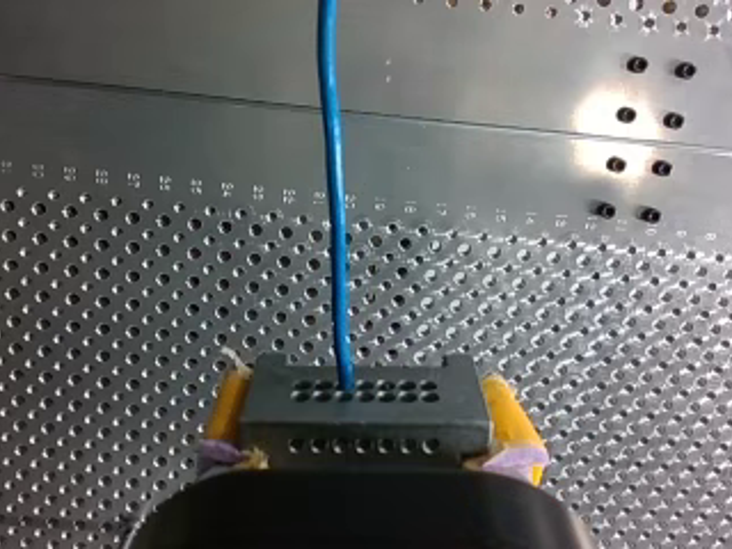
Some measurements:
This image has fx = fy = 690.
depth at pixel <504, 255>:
46.5 centimeters
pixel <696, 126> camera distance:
44.3 centimeters
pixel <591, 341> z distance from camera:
48.5 centimeters
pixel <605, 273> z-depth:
47.1 centimeters
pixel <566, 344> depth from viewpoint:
48.8 centimeters
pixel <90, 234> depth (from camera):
45.5 centimeters
